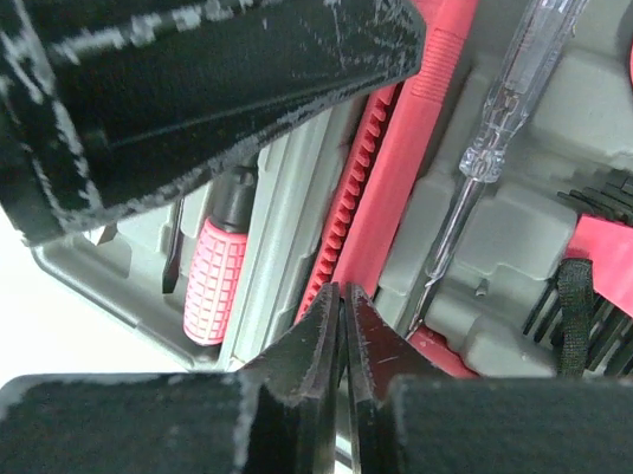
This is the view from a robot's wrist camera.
the spot at 342,142 or the spot at 46,246 farther away - the spot at 46,246
distance camera to the spot at 460,304 - 0.142 m
depth to the spot at 547,250 - 0.124 m
depth of the spot at 564,52 - 0.114 m
depth of the spot at 497,261 - 0.133 m
